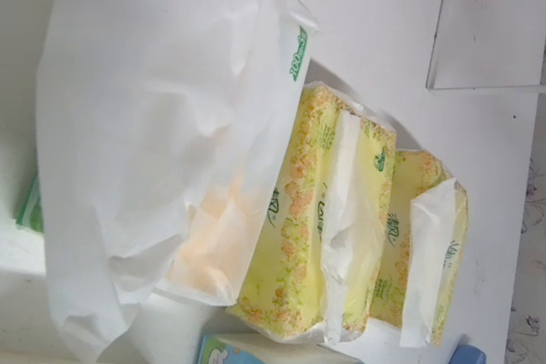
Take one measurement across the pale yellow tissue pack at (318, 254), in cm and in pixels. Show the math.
True size ~ 13.1 cm
Opposite edges: (290, 340), (366, 114)
Size in the image = sqrt((366 - 290)**2 + (340 - 114)**2) = 238 px
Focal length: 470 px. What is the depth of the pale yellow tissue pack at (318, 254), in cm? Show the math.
Depth = focal length * true size / size in the image = 470 * 13.1 / 238 = 25.9 cm
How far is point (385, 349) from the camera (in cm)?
40.9
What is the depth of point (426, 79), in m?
0.440
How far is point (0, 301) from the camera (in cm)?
17.9
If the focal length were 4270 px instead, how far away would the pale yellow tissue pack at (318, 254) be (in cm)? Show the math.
Depth = focal length * true size / size in the image = 4270 * 13.1 / 238 = 235.0 cm
